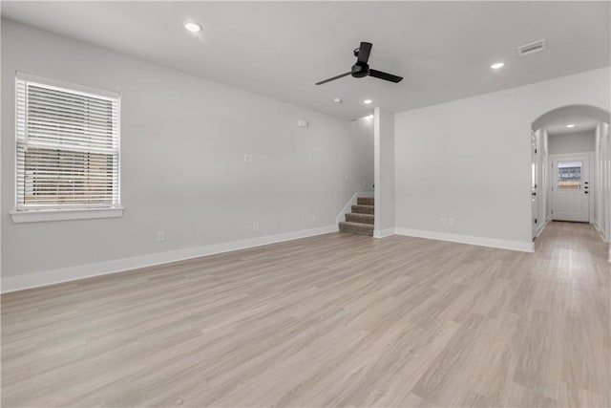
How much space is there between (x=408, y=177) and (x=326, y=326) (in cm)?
478

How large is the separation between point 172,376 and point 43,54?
146 inches

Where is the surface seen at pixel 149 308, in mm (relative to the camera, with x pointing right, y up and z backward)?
(-1414, -942, -2393)

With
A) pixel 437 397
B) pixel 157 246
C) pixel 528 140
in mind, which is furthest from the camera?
pixel 528 140

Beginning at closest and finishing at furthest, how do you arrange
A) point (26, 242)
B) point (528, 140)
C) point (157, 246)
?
point (26, 242)
point (157, 246)
point (528, 140)

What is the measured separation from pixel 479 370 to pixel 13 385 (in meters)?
2.61

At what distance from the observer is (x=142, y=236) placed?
3.65m

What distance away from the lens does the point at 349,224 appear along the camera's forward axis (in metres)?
6.39

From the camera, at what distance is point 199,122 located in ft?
13.6

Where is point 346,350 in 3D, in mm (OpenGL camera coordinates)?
(270, -971, -1756)

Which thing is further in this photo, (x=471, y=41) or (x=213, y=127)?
(x=213, y=127)

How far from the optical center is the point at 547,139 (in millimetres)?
8117

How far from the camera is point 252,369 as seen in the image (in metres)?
1.57

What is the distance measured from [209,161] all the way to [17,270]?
254 cm

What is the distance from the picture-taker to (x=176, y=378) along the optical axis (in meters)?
1.49

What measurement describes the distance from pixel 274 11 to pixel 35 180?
3166mm

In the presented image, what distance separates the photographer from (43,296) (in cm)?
265

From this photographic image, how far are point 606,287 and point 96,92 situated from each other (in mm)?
6272

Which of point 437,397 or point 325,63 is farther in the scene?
point 325,63

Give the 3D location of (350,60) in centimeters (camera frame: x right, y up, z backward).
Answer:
(61, 194, -357)

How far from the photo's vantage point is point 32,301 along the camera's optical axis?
2.53 meters

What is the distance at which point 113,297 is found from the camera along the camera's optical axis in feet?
8.61

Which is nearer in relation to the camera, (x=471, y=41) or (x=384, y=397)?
(x=384, y=397)
